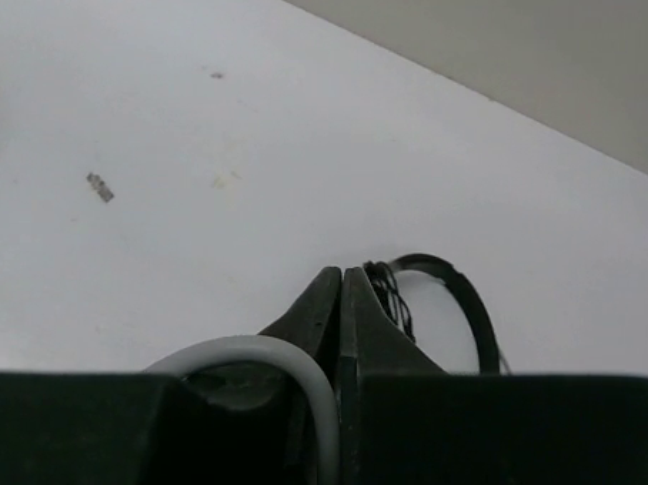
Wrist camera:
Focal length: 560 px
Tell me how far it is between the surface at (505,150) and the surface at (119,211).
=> Best guess: 41.1 centimeters.
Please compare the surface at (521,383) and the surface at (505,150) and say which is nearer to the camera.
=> The closer one is the surface at (521,383).
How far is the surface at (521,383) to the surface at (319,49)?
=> Estimated: 62.5 centimeters.
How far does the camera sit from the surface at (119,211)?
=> Depth: 47.8 centimeters.
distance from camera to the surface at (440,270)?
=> 50.5 centimeters.
